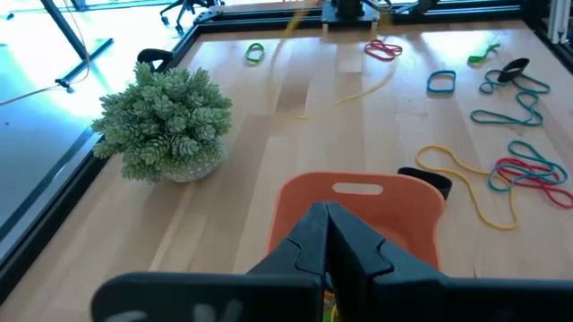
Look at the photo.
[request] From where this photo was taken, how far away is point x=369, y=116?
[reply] Roughly 44.2 cm from the viewpoint.
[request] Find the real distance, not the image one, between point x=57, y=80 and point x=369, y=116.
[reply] approx 308.1 cm
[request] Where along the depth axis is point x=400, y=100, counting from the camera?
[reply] Estimated at 46.1 cm.
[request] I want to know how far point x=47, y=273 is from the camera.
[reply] Depth: 32.4 cm.
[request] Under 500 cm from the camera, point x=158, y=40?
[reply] Yes
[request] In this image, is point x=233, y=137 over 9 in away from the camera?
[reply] Yes
